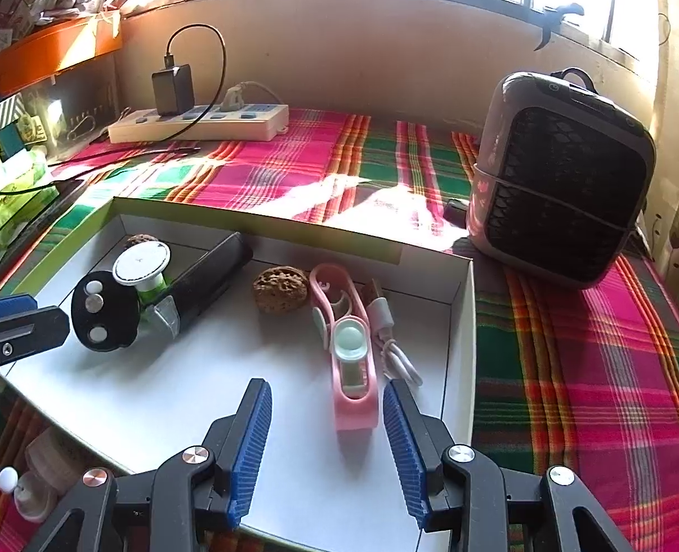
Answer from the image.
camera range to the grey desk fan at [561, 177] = 7 in
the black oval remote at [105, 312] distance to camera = 6 in
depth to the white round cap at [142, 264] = 6 in
